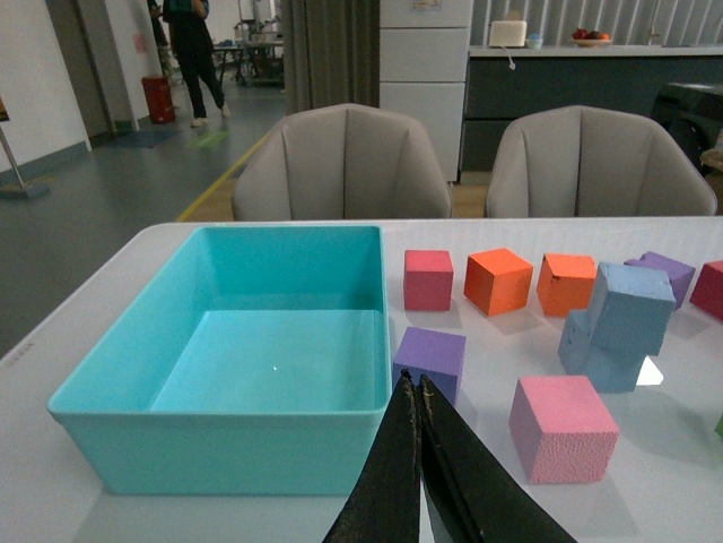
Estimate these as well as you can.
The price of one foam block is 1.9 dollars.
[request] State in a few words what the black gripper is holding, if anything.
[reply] Nothing, it's empty
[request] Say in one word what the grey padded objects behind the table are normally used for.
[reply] Sitting
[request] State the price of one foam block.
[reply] One foam block costs 1.9 dollars.
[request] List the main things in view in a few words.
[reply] Teal bin, colored cubes, table, chairs, person
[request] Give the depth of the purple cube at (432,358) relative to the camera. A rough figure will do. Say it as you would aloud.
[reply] forty-one centimetres
